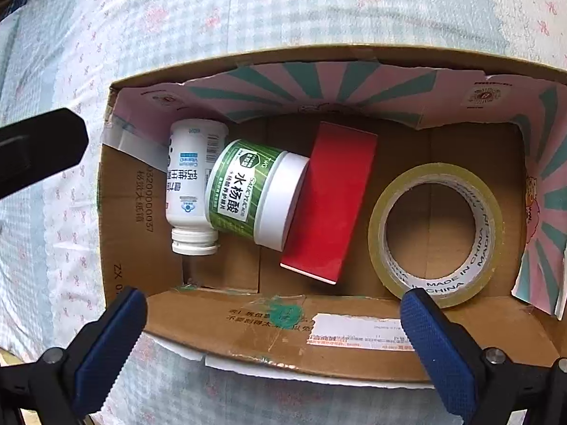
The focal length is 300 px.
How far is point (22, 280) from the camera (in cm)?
42.6
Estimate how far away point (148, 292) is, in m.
0.224
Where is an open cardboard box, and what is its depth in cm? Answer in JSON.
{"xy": [223, 331], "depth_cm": 17.6}
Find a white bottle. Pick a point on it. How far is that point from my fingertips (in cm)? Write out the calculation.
Where the fingertips would meet: pixel (273, 288), depth ≈ 12.9 cm
White bottle: pixel (191, 189), depth ≈ 21.7 cm
Ahead = object depth - fingertip depth = 21.7 - 12.9 = 8.8 cm
Right of the fingertips ≈ -6.0 cm
Down from the fingertips ≈ -4.9 cm
Distance = sqrt(ahead^2 + right^2 + down^2) = sqrt(8.8^2 + (-6.0)^2 + (-4.9)^2) = 11.7 cm
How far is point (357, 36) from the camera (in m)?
0.217
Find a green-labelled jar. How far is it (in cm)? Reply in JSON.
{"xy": [255, 193], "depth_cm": 18.0}
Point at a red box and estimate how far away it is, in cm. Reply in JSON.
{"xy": [332, 203], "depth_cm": 19.1}
